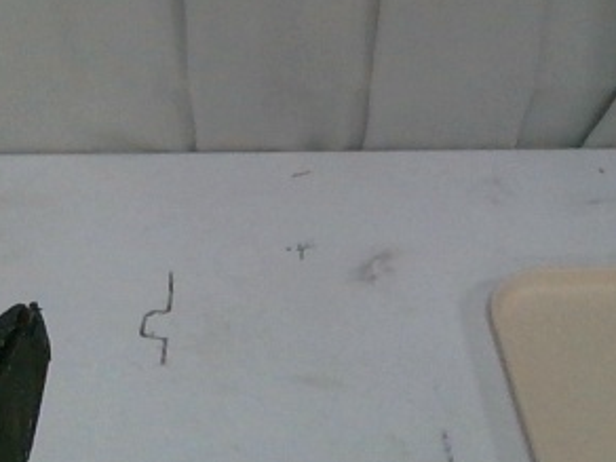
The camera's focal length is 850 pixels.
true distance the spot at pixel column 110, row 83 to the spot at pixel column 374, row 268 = 21.4cm.
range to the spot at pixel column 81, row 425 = 41.5cm.
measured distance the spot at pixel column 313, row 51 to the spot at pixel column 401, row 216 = 12.1cm.
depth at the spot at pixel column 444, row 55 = 54.4cm.
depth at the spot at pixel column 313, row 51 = 54.0cm.
